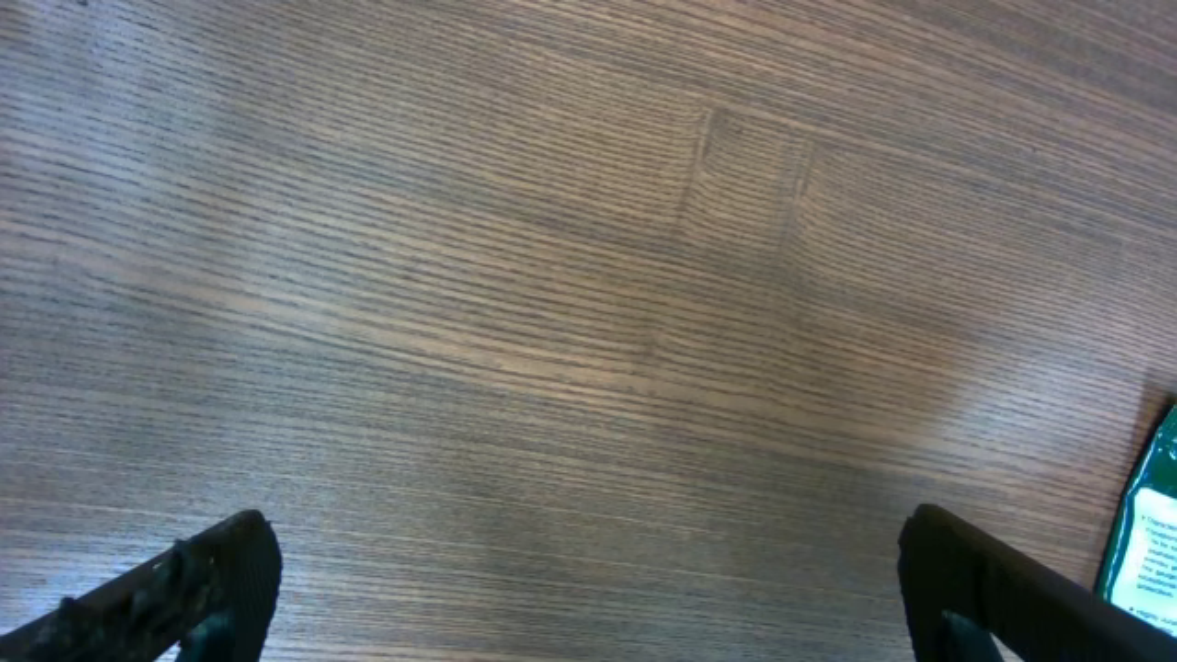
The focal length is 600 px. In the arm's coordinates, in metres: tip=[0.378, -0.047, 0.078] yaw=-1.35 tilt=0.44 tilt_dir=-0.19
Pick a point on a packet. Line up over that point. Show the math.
Packet: at (1137, 572)
Where the gripper would land: (532, 426)
Offset right in the picture ≈ 0.238 m
Offset up in the picture ≈ -0.065 m
Picture right, in the arm's axes = (cos(yaw), sin(yaw)) = (cos(-1.35), sin(-1.35)) = (0.219, -0.976)
Picture up, in the arm's axes = (-sin(yaw), cos(yaw)) = (0.976, 0.219)
Move = offset right · picture right + offset up · picture up = 0.238 · (0.219, -0.976) + (-0.065) · (0.976, 0.219) = (-0.011, -0.247) m
Goal = tip + move = (0.378, -0.047) + (-0.011, -0.247) = (0.367, -0.294) m
Length of the move = √((-0.011)² + (-0.247)²) = 0.247 m
Already lined up (within 0.02 m)? 0.247 ≥ 0.02, so no
